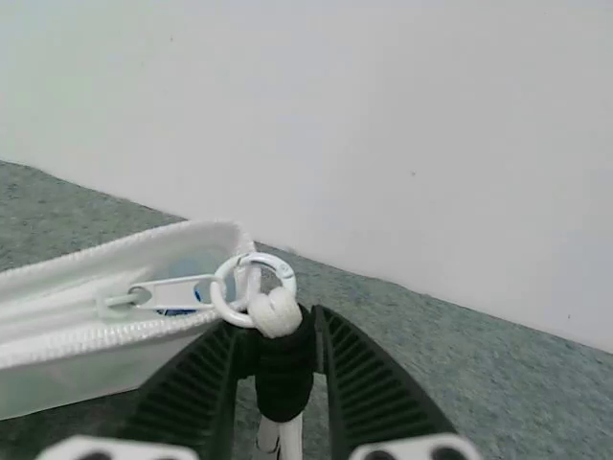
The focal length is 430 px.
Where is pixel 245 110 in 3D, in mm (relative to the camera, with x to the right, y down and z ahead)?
(-64, -112, 401)

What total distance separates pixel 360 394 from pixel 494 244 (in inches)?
15.16

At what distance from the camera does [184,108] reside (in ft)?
1.33

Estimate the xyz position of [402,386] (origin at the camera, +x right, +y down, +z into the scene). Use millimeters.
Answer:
(19, 33, 92)

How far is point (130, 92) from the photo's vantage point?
0.40m

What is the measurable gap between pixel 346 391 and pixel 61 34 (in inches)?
16.70

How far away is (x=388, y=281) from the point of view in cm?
46.9

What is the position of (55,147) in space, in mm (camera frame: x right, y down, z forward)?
(-263, -85, 439)

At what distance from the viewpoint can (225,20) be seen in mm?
369

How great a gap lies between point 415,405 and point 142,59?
1.293 ft

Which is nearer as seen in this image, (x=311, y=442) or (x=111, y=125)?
(x=311, y=442)

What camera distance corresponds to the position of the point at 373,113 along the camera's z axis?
1.282 ft

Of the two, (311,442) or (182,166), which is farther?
(182,166)

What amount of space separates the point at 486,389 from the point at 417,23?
308mm

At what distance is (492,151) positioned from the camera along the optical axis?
1.287 ft

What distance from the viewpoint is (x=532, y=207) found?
411 mm

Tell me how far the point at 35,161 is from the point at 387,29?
0.38m

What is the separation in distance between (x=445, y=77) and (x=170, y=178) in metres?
0.28

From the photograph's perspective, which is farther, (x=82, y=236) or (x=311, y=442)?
(x=82, y=236)

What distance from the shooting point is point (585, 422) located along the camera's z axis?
0.37 meters

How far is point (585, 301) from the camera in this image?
0.45m
